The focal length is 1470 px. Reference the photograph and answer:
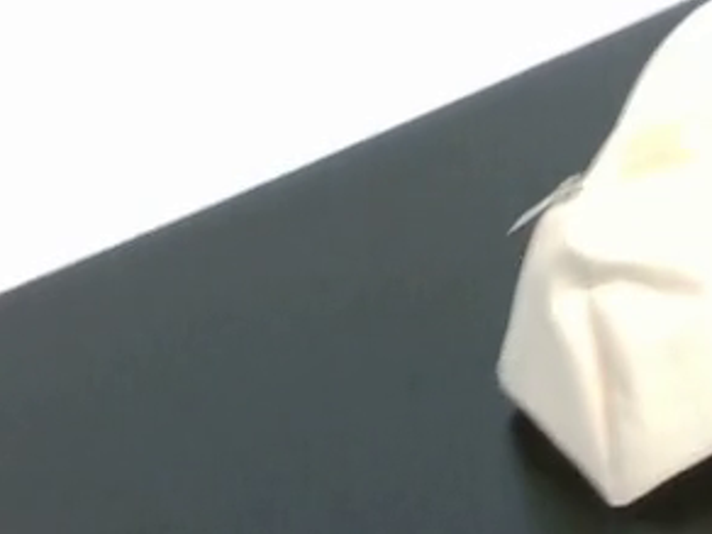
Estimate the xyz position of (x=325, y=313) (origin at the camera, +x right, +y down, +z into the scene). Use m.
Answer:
(-0.011, 0.017, 0.535)

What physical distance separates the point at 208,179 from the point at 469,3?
14.0cm

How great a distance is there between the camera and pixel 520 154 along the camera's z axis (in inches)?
23.29

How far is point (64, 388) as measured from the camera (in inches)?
20.76

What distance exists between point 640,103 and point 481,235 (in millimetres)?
129

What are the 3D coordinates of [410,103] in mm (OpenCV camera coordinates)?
(25, -74, 678)

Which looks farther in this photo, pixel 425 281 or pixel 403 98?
pixel 403 98

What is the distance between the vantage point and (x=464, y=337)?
51.2 cm

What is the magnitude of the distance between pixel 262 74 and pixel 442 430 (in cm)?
22.2

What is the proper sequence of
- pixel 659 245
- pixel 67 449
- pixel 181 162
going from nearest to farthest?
pixel 659 245 < pixel 67 449 < pixel 181 162

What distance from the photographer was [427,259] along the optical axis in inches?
21.62

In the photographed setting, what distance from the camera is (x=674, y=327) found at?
1.351ft

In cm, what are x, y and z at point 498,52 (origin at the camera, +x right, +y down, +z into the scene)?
(6.6, -9.9, 68.4)

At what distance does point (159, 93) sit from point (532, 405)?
246 millimetres

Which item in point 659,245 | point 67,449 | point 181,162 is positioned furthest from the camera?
point 181,162

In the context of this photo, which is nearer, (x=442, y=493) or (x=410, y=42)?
(x=442, y=493)

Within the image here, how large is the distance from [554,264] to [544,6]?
0.286 m

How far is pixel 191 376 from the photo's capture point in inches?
20.49

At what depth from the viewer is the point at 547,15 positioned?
0.685m

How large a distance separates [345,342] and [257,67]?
166 millimetres

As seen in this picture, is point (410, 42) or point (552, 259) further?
point (410, 42)

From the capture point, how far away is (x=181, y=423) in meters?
0.503

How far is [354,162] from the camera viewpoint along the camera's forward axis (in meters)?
0.606
